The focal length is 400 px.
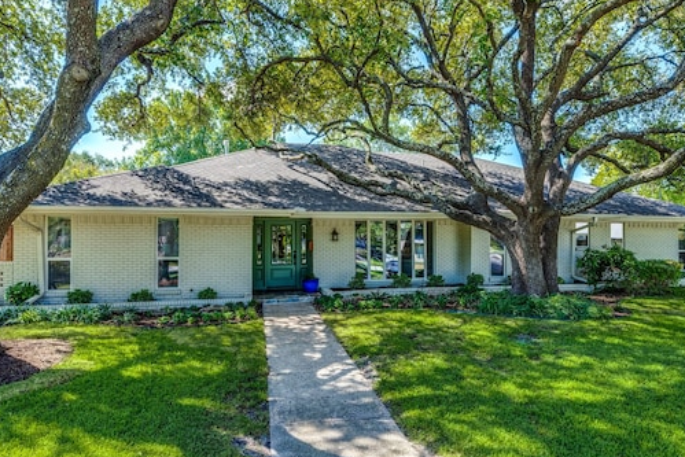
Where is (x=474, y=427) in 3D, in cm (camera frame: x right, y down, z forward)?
(138, 208, 409)

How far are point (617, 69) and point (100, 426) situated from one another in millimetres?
13194

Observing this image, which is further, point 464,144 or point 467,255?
point 467,255

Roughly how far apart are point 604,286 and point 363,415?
1193cm

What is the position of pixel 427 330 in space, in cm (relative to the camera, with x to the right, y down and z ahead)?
(173, 206, 804)

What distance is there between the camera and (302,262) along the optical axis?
13.1 meters

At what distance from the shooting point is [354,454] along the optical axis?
3.72 meters

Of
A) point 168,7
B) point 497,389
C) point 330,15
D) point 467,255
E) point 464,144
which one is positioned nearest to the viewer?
point 497,389

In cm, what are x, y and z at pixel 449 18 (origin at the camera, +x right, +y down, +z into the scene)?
(279, -542, 1060)

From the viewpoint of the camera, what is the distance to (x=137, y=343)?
288 inches

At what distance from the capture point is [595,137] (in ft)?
43.6

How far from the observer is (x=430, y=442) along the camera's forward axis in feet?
12.8

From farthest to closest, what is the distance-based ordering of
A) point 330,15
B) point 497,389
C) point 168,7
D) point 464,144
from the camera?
point 464,144 > point 330,15 > point 168,7 > point 497,389

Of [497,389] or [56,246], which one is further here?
[56,246]

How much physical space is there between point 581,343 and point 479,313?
2746 millimetres

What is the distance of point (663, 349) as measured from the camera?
669 cm

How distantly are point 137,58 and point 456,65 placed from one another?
830 cm

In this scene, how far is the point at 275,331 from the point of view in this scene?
826cm

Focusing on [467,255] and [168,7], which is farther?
[467,255]

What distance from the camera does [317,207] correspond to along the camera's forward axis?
11714 millimetres

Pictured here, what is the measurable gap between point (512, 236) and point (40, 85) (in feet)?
45.5

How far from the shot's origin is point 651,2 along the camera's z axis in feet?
34.5

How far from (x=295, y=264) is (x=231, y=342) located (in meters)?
5.72
